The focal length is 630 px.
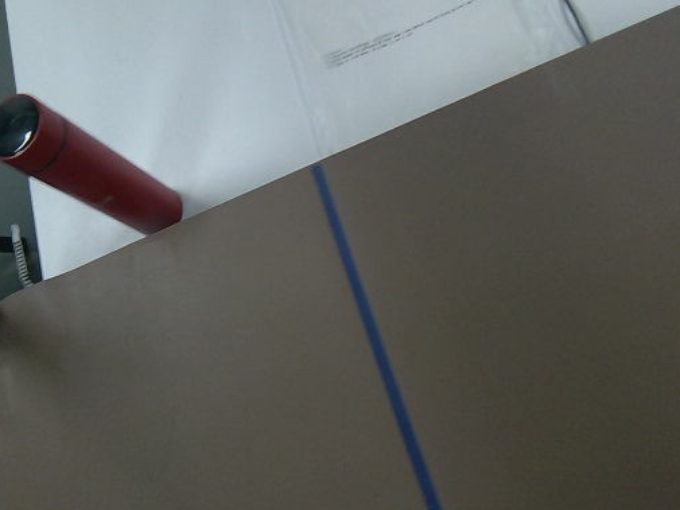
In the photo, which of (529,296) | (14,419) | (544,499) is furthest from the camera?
(14,419)

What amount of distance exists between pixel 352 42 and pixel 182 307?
14.02 inches

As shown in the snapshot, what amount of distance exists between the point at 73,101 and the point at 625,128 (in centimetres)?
66.0

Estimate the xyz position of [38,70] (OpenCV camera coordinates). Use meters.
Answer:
(-0.412, -0.252, 0.847)

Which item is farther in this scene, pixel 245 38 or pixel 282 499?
pixel 245 38

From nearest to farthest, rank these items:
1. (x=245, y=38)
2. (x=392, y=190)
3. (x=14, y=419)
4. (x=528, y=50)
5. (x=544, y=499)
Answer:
(x=544, y=499) → (x=392, y=190) → (x=14, y=419) → (x=528, y=50) → (x=245, y=38)

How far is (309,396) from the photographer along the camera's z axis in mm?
505

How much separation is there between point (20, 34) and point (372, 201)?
647 millimetres

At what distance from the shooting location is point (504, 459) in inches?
17.68

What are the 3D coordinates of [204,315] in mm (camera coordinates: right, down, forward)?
(-121, 54, 554)

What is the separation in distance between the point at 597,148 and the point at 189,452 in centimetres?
41.1

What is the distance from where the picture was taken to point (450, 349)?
0.482 metres

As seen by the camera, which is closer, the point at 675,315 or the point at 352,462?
the point at 675,315

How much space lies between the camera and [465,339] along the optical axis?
1.579 ft

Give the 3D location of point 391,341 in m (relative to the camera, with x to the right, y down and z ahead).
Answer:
(0.041, 0.069, 0.498)

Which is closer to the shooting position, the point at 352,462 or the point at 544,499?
the point at 544,499

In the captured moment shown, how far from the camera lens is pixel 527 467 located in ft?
1.453

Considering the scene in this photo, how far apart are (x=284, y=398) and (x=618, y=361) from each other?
253 millimetres

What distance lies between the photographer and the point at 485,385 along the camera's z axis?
467 mm

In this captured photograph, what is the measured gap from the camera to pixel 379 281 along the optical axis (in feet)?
1.687

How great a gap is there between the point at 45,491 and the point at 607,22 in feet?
2.263

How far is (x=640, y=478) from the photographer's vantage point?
0.421 meters

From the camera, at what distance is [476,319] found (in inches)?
19.01
